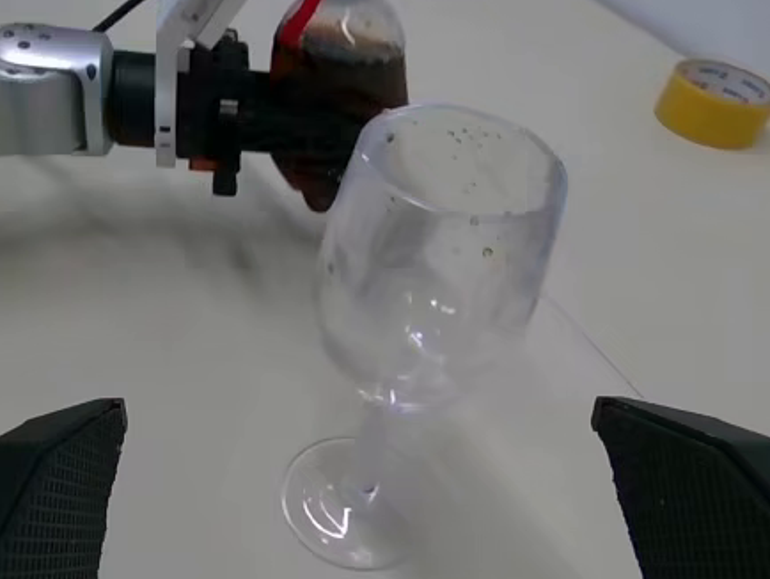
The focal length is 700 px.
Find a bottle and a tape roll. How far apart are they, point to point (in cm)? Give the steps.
Bottle: at (339, 41), depth ≈ 34.0 cm
Tape roll: at (714, 103), depth ≈ 59.6 cm
Offset in the image plane ≈ 34.8 cm
Depth offset = 59.6 − 34.0 = 25.6 cm
Total distance = √(offset in the image plane² + depth offset²) = √(34.8² + 25.6²) = 43.2 cm
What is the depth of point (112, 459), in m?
0.10
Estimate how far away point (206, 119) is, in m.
0.35
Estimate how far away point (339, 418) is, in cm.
35.3
